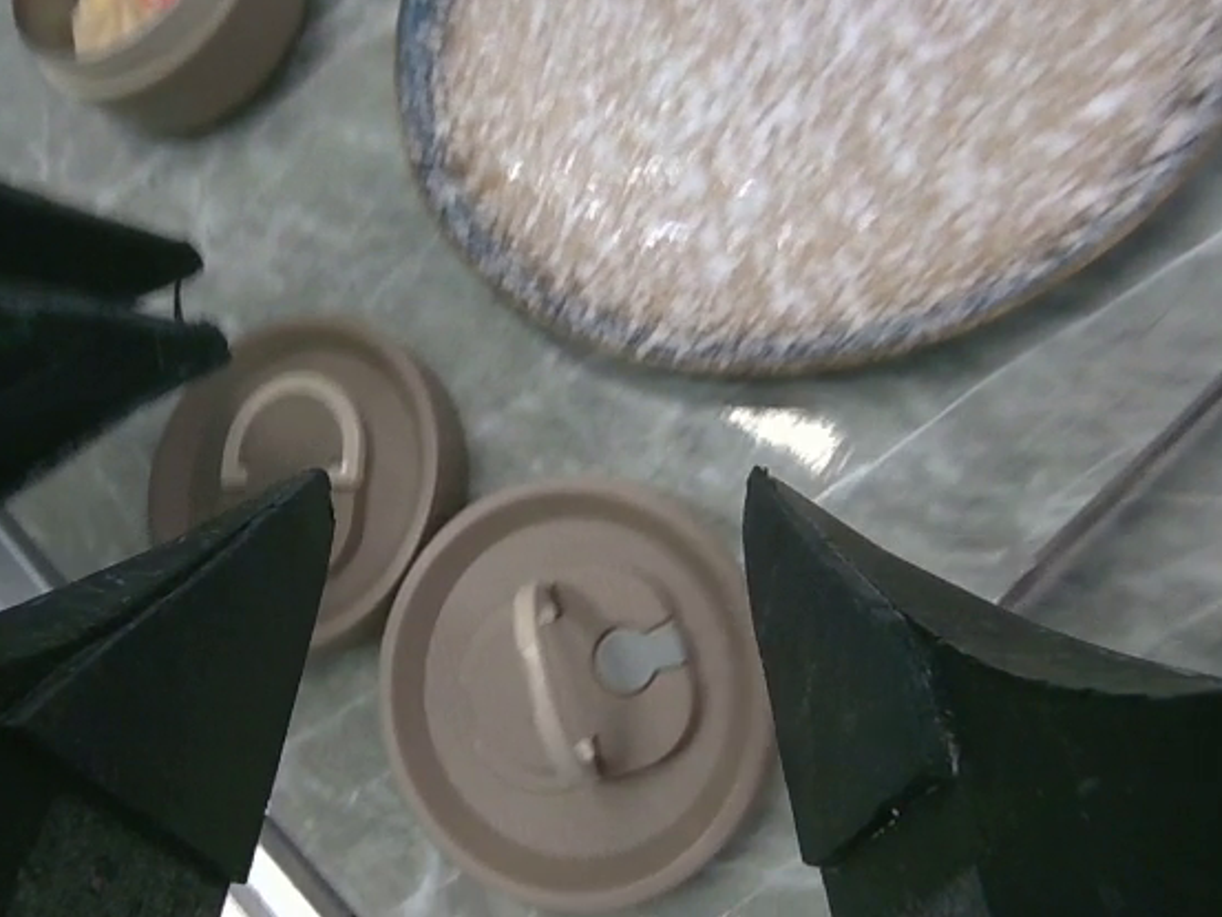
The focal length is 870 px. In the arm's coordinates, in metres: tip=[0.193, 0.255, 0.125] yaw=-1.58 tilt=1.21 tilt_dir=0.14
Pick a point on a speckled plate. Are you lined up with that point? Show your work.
Speckled plate: pixel (1196, 111)
Going straight down, the gripper lands at: (678, 561)
Error right in the picture ≈ 0.141 m
Error up in the picture ≈ 0.109 m
Picture right, in the arm's axes = (cos(yaw), sin(yaw)) = (cos(-1.58), sin(-1.58)) = (-0.009, -1.000)
Picture up, in the arm's axes = (-sin(yaw), cos(yaw)) = (1.000, -0.009)
Move = error right × picture right + error up × picture up = 0.141 × (-0.009, -1.000) + 0.109 × (1.000, -0.009) = (0.108, -0.142) m
Goal = tip + move = (0.193, 0.255) + (0.108, -0.142) = (0.301, 0.113) m
Length of the move = √(0.108² + (-0.142)²) = 0.178 m
Lined up (within 0.02 m)? 0.178 ≥ 0.02, so no
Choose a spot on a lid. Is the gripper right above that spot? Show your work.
Lid: pixel (613, 637)
Going straight down, the gripper lands at: (678, 561)
Error right in the picture ≈ -0.019 m
Error up in the picture ≈ -0.020 m
Picture right, in the arm's axes = (cos(yaw), sin(yaw)) = (cos(-1.58), sin(-1.58)) = (-0.009, -1.000)
Picture up, in the arm's axes = (-sin(yaw), cos(yaw)) = (1.000, -0.009)
Move = error right × picture right + error up × picture up = -0.019 × (-0.009, -1.000) + (-0.020) × (1.000, -0.009) = (-0.020, 0.019) m
Goal = tip + move = (0.193, 0.255) + (-0.020, 0.019) = (0.173, 0.274) m
Length of the move = √((-0.020)² + 0.019²) = 0.028 m
Lined up (within 0.02 m)? 0.028 ≥ 0.02, so no
